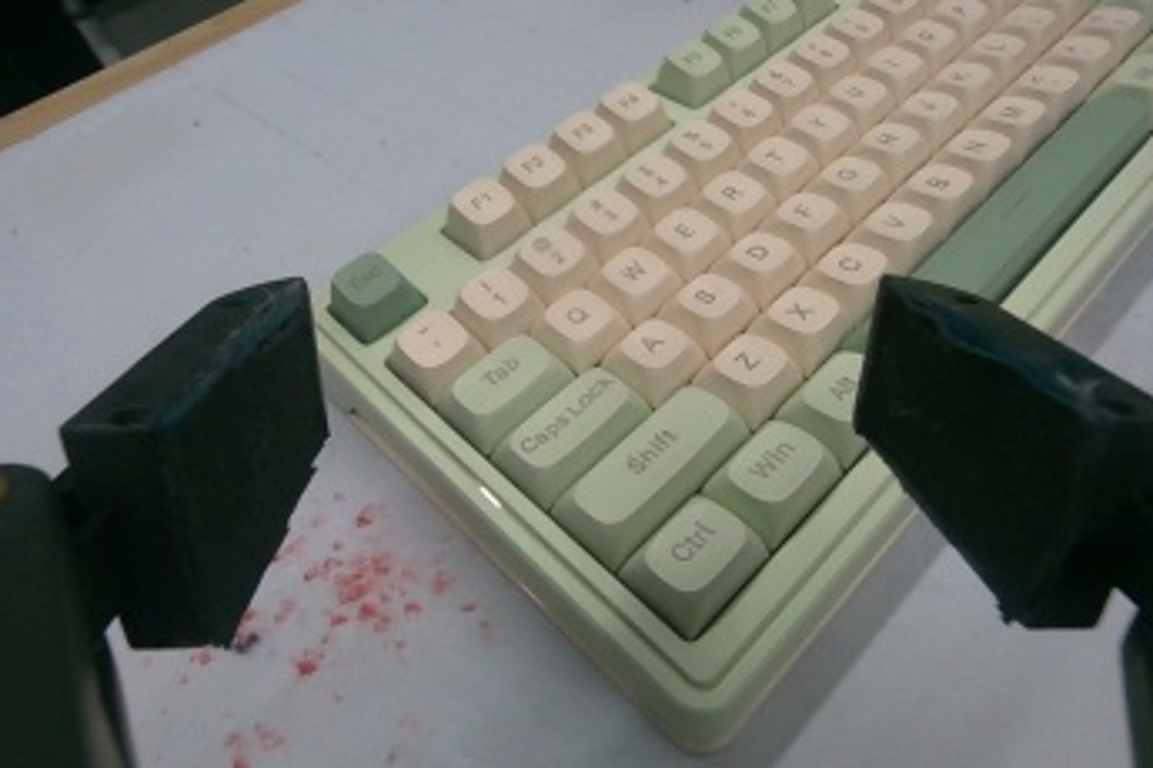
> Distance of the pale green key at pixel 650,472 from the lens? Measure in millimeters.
141 millimeters
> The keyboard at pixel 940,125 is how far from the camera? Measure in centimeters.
20 centimeters
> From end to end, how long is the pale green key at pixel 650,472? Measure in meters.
0.04 meters
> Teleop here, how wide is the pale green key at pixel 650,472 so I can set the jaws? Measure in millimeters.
17 millimeters
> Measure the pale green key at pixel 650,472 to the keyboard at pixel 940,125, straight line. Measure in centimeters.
13 centimeters
